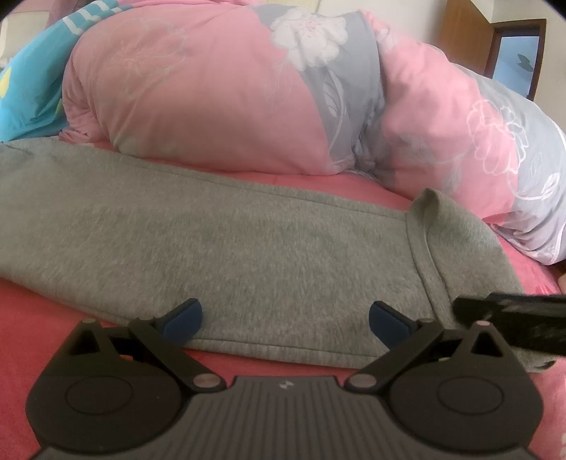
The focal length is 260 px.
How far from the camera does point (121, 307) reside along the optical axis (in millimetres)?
121

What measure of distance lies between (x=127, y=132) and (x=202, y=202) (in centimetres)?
14.8

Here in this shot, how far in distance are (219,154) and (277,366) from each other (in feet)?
0.74

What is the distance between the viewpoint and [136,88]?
0.22 meters

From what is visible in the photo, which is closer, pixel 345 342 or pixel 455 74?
pixel 345 342

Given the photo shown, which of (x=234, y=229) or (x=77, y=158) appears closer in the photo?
(x=234, y=229)

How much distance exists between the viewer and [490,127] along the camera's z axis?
240 millimetres

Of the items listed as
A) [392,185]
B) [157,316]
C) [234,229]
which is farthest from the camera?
[392,185]

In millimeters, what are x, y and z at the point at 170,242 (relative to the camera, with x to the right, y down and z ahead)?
(-79, 1, 170)

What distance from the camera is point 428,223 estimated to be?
0.26 m

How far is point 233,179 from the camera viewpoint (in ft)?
0.87

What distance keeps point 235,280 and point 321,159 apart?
8.47 inches

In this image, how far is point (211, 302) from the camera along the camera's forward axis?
0.14m

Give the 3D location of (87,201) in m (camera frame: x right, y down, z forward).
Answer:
(-0.167, -0.034, 0.177)

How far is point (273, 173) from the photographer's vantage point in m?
0.31

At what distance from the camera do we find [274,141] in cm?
27.9

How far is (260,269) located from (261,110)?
178 mm
